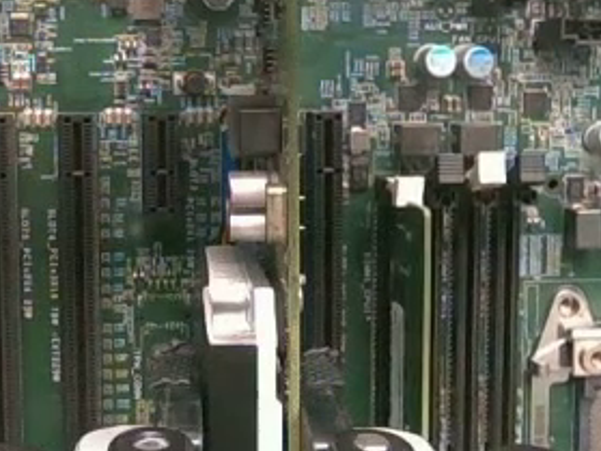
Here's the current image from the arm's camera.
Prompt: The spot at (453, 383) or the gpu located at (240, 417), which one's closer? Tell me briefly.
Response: Closer: the gpu located at (240, 417)

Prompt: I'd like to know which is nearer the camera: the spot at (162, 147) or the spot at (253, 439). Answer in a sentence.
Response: The spot at (253, 439) is nearer.

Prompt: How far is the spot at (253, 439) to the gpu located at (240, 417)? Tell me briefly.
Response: 0.4 centimetres or so.

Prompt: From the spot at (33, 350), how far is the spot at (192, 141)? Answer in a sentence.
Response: It's about 6.8 centimetres.

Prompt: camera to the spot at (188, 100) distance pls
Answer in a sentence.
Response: It's roughly 21.4 centimetres from the lens.

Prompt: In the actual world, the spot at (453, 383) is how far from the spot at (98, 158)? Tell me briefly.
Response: Roughly 11.0 centimetres.

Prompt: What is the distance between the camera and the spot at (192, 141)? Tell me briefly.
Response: Depth: 21.5 centimetres.

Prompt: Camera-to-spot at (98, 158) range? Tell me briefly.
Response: 21.1 centimetres or so.

